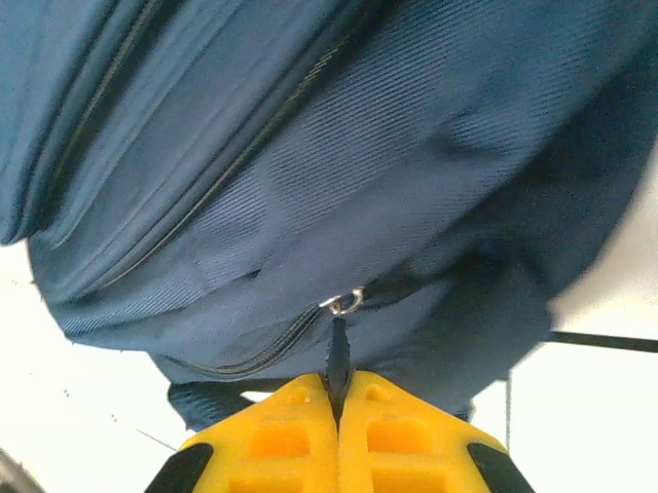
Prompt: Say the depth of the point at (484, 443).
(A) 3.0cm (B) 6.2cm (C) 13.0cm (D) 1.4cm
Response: (B) 6.2cm

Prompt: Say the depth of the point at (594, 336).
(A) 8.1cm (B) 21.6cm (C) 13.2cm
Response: (C) 13.2cm

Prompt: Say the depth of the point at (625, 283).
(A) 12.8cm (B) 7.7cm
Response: (A) 12.8cm

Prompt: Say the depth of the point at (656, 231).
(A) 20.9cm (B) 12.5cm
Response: (B) 12.5cm

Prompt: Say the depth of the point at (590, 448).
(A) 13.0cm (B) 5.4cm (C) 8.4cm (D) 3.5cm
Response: (A) 13.0cm

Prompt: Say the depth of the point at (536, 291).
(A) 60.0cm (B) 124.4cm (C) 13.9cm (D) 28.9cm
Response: (C) 13.9cm

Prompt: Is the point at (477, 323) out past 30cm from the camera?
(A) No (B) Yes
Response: (A) No

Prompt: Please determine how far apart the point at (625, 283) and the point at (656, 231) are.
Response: 1.8cm

